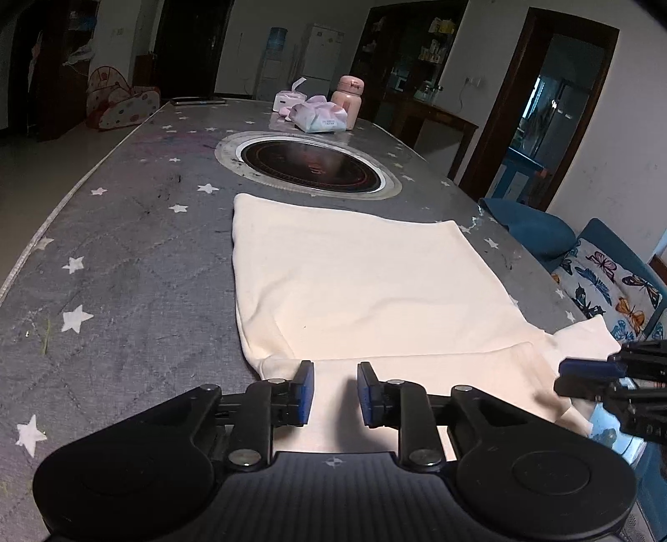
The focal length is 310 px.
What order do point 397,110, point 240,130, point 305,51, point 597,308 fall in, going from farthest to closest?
point 305,51
point 397,110
point 597,308
point 240,130

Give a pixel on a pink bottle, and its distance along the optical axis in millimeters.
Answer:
(348, 100), 692 millimeters

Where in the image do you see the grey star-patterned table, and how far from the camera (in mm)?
(125, 250), 219 mm

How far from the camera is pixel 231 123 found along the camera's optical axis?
1.911 ft

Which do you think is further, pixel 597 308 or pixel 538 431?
pixel 597 308

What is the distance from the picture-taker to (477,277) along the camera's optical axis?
32.2 cm

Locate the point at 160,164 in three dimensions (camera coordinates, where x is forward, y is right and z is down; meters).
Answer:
(0.356, -0.245, -0.180)

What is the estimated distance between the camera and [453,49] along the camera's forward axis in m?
2.17

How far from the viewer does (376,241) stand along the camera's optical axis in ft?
1.04

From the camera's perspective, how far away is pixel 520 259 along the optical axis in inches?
16.92

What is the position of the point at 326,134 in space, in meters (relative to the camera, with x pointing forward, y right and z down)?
(0.666, -0.022, -0.375)

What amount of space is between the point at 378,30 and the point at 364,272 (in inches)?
193.29

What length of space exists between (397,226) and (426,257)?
0.193 feet

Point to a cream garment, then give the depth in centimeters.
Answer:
(367, 292), 25.3 centimeters

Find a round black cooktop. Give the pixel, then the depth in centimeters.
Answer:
[309, 165], 47.7 centimeters

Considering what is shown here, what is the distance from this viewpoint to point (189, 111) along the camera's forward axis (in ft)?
2.02

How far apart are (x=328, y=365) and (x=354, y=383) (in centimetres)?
2.0

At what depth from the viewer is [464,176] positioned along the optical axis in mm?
2372

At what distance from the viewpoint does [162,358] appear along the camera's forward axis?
16.4 cm

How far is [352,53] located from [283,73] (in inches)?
43.68

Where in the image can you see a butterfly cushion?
(605, 284)

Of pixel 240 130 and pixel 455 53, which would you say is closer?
pixel 240 130
